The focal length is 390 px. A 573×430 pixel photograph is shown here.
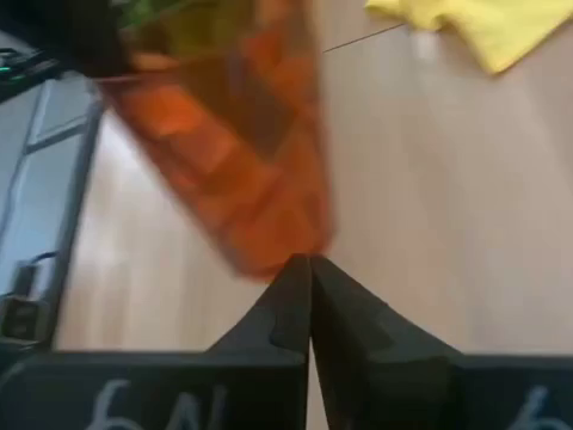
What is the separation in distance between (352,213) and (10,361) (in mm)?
360

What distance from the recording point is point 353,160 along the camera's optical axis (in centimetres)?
32.4

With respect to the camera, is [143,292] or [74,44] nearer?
[74,44]

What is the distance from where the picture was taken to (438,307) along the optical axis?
25.2 centimetres

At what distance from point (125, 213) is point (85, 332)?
129mm

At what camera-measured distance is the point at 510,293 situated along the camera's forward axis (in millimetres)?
239

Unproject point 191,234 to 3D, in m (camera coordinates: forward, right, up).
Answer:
(0.364, -0.090, -0.019)

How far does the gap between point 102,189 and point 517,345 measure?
1.438 feet

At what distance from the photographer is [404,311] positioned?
25.9 centimetres

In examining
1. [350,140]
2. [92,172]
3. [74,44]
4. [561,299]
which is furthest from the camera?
[92,172]

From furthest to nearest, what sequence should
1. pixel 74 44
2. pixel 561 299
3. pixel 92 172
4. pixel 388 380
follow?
pixel 92 172 → pixel 561 299 → pixel 74 44 → pixel 388 380

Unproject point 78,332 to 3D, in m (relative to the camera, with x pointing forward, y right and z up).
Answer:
(0.376, -0.207, -0.117)

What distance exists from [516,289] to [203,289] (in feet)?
0.76

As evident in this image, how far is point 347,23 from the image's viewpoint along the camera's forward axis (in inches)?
15.45

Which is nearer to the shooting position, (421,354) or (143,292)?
(421,354)

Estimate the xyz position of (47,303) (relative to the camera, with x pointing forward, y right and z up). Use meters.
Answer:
(0.402, -0.255, -0.095)

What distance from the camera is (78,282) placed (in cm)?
40.7

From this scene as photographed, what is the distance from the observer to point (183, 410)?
0.121 feet

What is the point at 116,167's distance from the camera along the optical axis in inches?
18.27

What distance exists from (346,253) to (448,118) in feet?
0.43

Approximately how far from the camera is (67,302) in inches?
15.81

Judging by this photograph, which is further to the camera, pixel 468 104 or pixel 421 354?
pixel 468 104

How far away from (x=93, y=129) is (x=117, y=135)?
0.199ft
